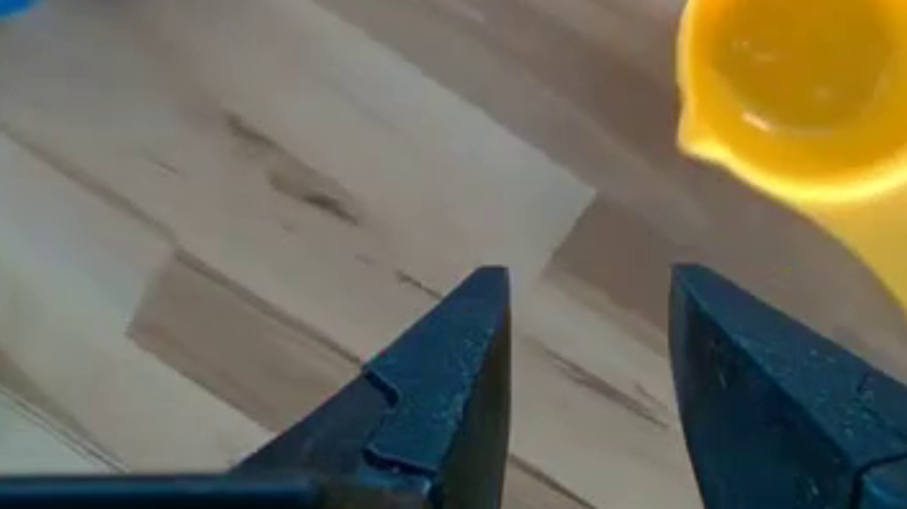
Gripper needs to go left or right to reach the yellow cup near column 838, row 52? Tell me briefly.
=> The yellow cup lies to the gripper's right.
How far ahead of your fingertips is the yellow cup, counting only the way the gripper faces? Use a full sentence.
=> The axial distance from the jaws to the yellow cup is 126 millimeters.
